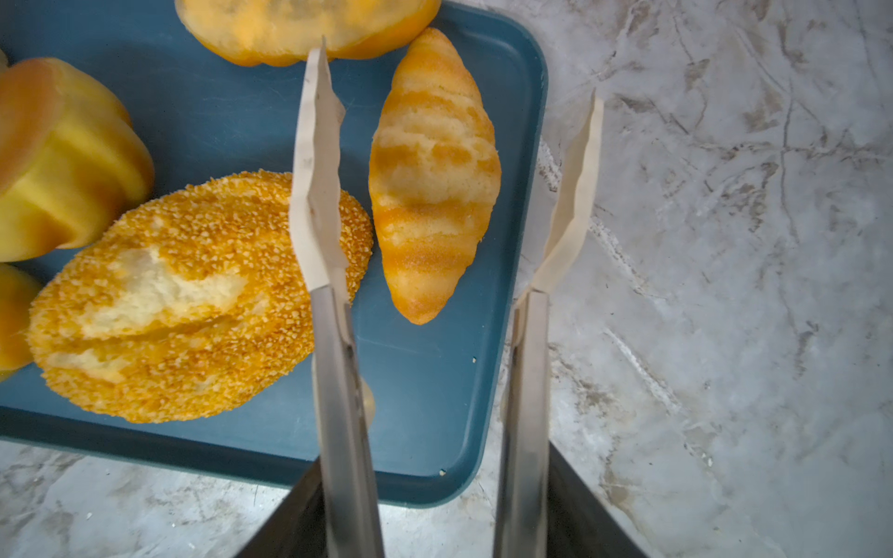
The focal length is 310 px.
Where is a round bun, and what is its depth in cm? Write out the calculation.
Position in the image: (172, 322)
Endpoints: (150, 201), (183, 419)
Size in pixels = √((183 - 150)² + (419 - 201)²) = 220 px
True size ≈ 9.3 cm
Distance from the camera = focal length · true size / size in pixels = 310 · 9.3 / 220 = 13.1 cm
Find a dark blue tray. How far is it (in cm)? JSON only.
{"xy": [215, 113], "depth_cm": 18.0}
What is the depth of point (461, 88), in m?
0.153
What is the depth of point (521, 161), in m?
0.189
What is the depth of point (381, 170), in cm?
14.8
